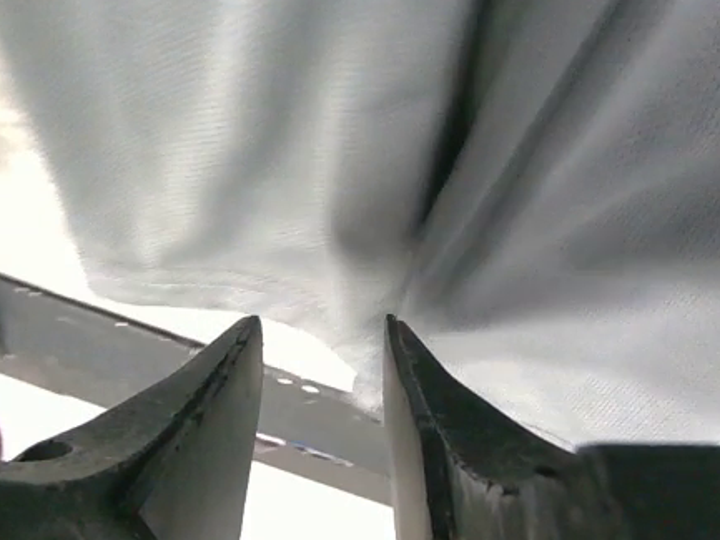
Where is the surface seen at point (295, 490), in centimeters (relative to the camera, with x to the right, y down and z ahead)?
(-4.0, 13.7, 40.8)

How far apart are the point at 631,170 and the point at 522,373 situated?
8.4 centimetres

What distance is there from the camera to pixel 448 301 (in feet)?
0.570

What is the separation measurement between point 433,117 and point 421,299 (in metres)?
0.060

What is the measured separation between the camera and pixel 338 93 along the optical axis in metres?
0.132

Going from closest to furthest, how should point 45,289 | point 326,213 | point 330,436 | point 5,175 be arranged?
point 326,213 → point 5,175 → point 45,289 → point 330,436

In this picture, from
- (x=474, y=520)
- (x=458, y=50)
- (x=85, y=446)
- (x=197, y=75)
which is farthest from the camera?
(x=197, y=75)

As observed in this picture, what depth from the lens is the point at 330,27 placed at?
121mm

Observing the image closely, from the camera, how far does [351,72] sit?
0.127 m

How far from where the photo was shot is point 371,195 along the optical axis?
152mm

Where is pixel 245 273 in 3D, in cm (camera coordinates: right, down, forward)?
(-3.5, 0.1, 20.0)

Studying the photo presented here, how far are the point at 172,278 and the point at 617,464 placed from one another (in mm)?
193

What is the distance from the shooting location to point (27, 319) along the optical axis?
30.7 centimetres

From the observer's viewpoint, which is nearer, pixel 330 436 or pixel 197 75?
pixel 197 75

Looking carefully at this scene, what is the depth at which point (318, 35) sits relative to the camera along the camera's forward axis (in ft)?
0.406

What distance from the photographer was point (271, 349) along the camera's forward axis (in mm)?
257

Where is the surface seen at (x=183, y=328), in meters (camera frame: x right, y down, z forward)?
(-0.072, 0.024, 0.266)

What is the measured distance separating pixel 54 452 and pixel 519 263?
110 mm

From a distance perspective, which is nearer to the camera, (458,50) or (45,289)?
(458,50)

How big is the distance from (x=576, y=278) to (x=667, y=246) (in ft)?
0.071

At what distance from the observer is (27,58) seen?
6.21 inches

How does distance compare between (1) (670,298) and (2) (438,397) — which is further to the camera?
(1) (670,298)

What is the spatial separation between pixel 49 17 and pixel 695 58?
133 mm
